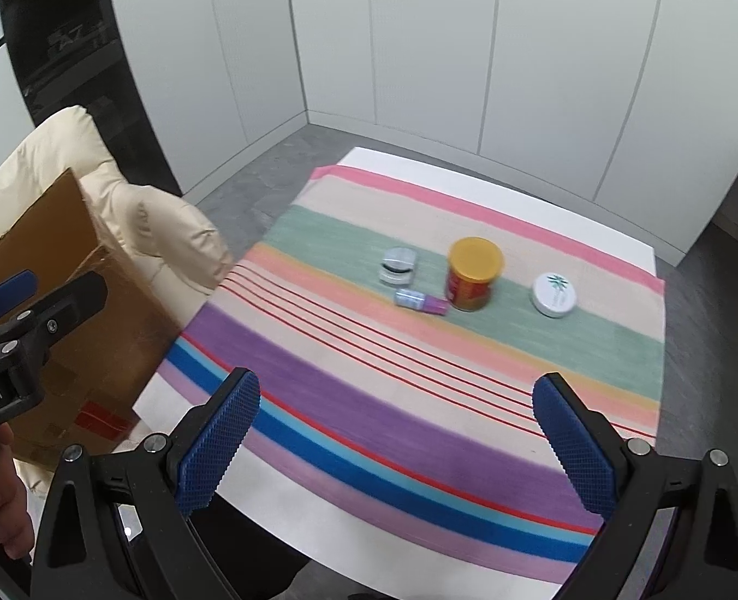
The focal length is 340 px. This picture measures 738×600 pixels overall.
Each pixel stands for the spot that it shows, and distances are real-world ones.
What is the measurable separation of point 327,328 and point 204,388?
15.7cm

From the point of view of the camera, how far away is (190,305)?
455 mm

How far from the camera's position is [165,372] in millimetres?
343

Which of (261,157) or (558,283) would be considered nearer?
(558,283)

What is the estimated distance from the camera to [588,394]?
292 mm

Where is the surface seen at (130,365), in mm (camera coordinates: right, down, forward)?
(-284, 82, 320)

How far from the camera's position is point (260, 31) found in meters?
0.999

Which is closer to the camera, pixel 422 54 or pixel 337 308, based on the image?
pixel 337 308

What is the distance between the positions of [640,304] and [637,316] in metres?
0.023

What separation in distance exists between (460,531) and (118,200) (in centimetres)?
69.4

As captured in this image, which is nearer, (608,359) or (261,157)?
(608,359)

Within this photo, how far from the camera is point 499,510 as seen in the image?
0.245 m

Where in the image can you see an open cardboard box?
(65, 272)

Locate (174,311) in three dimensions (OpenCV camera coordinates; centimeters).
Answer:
(-29.6, 2.1, 45.0)

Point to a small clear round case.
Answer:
(398, 265)

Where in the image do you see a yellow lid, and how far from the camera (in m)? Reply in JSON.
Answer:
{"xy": [473, 275], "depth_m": 0.316}

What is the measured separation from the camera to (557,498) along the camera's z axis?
240 mm

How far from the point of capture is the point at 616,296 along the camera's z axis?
35.0 cm

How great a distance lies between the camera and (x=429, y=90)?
1046 mm

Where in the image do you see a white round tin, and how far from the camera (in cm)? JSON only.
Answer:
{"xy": [555, 294], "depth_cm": 34.5}

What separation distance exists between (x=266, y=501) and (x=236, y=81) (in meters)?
1.403
